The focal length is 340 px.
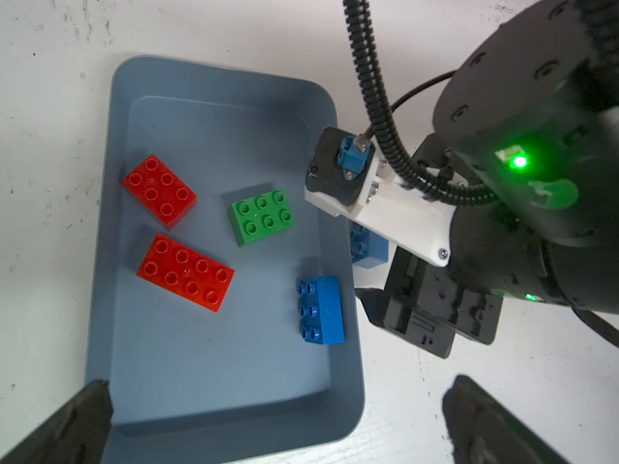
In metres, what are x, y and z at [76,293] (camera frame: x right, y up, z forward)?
(-0.168, -0.041, 0.234)

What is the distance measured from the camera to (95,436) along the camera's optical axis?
3.45 inches

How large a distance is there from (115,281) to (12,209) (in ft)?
0.286

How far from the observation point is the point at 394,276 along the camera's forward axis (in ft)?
0.713

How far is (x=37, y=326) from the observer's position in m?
0.222

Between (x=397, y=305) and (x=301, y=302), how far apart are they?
10.2 cm

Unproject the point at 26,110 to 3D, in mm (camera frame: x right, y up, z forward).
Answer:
(-222, 89, 241)

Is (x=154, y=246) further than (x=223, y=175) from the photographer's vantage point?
No

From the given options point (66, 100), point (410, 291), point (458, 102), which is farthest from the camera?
point (66, 100)

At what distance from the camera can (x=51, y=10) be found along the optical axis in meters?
0.262

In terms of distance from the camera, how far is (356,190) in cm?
18.2

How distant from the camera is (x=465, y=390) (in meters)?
0.093

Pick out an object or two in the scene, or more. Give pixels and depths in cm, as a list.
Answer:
- green brick (263, 217): 27.4 cm
- short red brick (159, 191): 25.0 cm
- tray (222, 73): 27.7 cm
- blue brick (320, 310): 27.0 cm
- long red brick (185, 271): 24.5 cm

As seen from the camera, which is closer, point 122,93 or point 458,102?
point 458,102

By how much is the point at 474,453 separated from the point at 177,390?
0.217 meters

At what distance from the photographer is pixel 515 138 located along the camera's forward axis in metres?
0.108

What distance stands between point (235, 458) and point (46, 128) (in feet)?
0.867

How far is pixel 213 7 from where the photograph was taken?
0.323 metres
